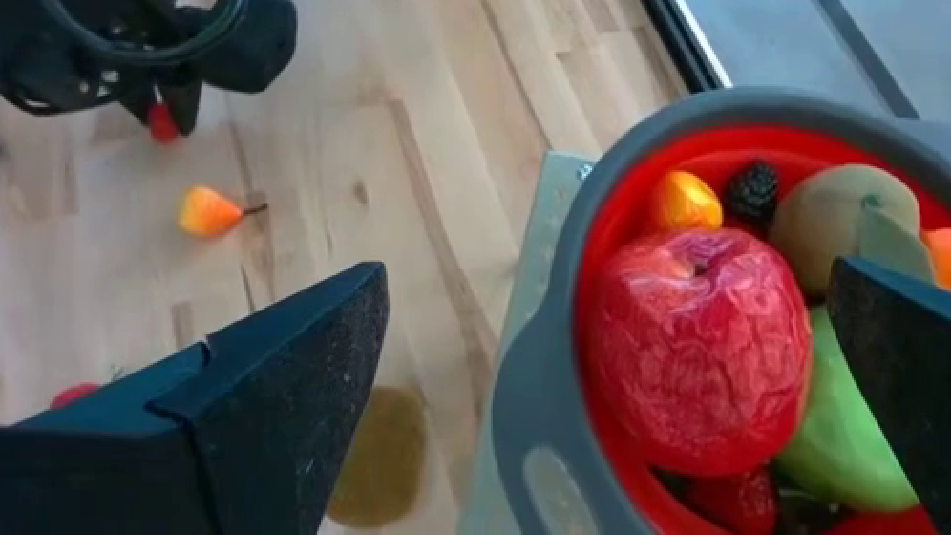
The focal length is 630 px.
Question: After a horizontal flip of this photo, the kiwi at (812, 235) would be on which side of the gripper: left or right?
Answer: Left.

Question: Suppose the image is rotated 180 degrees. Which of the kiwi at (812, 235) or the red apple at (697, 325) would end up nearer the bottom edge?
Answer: The kiwi.

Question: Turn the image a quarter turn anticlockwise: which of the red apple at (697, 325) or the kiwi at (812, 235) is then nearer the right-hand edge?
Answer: The red apple.

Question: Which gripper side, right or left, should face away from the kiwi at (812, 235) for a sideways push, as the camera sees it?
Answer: Left.

